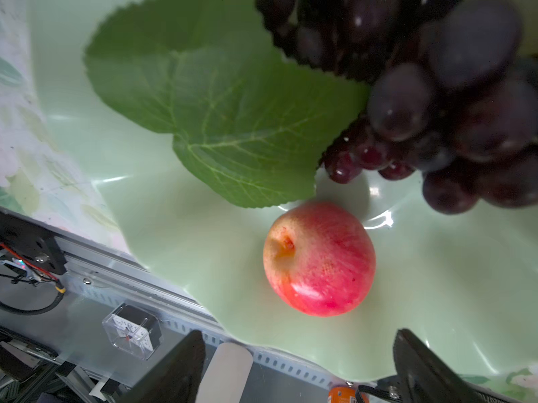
1. If a flashlight at the red apple seen at (319, 258) were aimed straight at the green leaf seen at (220, 115), which way across the photo would its beam point, left or right?
left
2. If you read the image row by row starting at the bottom edge, which of the green leaf seen at (220, 115) or the red apple seen at (319, 258) comes up first?
the red apple
3. If the arm must grab whichever item is horizontally nearer the right edge of the image, which does it take, the green leaf seen at (220, 115) or the red apple seen at (319, 258)?
the red apple
